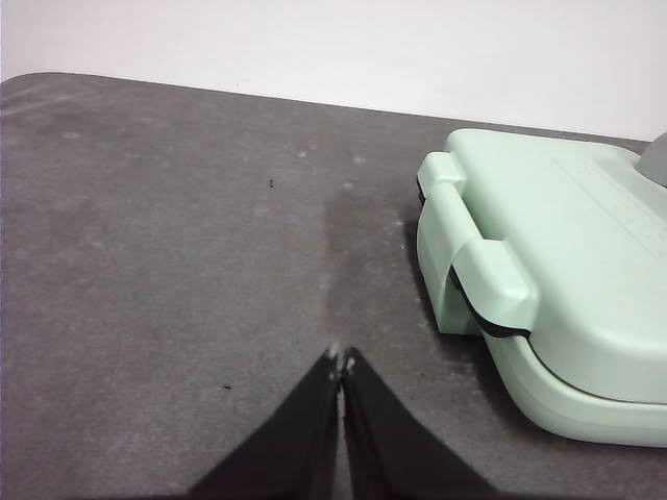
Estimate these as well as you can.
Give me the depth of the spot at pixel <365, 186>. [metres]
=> Its depth is about 0.481 m.
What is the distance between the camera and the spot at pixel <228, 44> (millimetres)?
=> Its depth is about 648 mm.
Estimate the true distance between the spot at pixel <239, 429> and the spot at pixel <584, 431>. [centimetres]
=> approx 16.4 cm
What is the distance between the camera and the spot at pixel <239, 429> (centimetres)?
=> That's 23.4 cm.
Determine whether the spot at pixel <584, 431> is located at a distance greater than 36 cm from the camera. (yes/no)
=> No.
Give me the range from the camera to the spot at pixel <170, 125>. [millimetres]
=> It's roughly 545 mm from the lens.
